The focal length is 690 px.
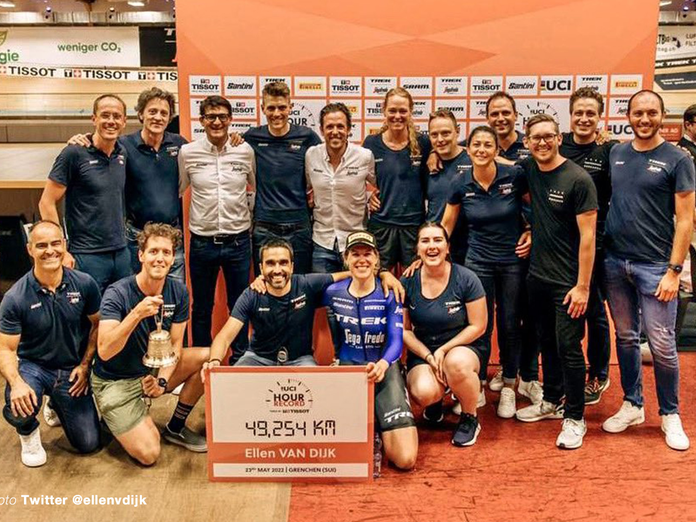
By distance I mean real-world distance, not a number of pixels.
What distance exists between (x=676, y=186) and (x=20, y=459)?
10.7 ft

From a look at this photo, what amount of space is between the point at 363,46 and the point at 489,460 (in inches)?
96.3

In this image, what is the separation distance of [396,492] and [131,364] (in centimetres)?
138

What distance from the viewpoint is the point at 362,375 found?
2919mm

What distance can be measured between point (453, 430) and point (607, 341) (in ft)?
3.28

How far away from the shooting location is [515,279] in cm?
356

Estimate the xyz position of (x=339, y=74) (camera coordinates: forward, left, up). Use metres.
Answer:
(4.15, 0.05, 1.11)

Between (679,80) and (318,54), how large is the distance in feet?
40.7

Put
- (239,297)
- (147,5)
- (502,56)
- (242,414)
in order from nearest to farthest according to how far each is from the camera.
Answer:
1. (242,414)
2. (239,297)
3. (502,56)
4. (147,5)

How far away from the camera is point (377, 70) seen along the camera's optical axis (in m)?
4.14

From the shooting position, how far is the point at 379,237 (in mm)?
3775

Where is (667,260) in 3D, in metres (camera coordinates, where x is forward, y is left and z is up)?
(3.22, -1.49, 0.00)

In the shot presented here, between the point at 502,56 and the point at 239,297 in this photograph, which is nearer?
the point at 239,297

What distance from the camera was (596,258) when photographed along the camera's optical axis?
11.4 feet

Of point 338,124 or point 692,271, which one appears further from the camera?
point 692,271

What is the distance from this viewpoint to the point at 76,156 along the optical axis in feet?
11.6

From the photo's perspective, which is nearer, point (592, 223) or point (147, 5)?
point (592, 223)

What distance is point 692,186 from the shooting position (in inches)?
120

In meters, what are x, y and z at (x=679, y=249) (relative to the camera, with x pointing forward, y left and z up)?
(3.10, -1.49, 0.05)

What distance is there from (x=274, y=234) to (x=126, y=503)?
1.57m

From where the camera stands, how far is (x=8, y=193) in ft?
15.9

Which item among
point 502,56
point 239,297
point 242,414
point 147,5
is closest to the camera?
point 242,414

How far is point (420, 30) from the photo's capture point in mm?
4095
